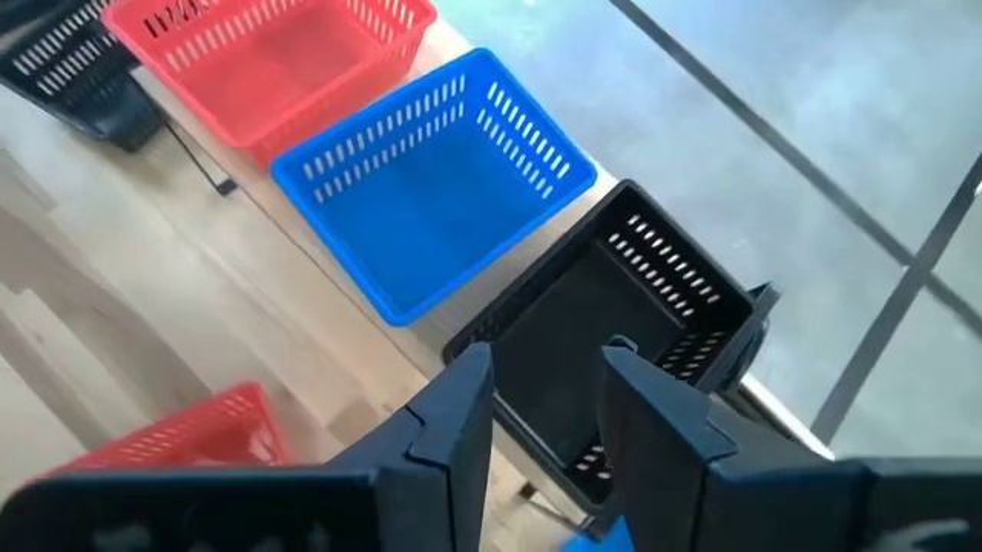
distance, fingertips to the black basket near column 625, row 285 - 24 centimeters
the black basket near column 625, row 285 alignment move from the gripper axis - 7 centimeters to the right, 7 centimeters down
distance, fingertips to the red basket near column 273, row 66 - 33 centimeters
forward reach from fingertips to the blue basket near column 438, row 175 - 25 centimeters
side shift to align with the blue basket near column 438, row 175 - 5 centimeters to the left
